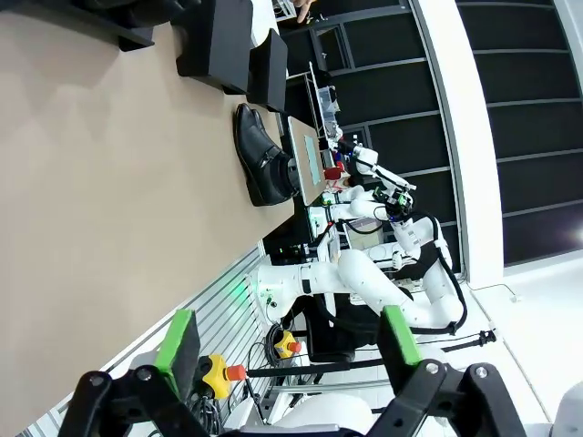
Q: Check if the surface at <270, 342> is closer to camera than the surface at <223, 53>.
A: Nope
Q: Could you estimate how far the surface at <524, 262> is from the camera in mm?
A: 3725 mm
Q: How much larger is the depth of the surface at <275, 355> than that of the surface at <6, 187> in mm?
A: 907 mm
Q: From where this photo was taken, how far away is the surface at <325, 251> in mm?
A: 2301 mm
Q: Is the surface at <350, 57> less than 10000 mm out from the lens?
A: Yep
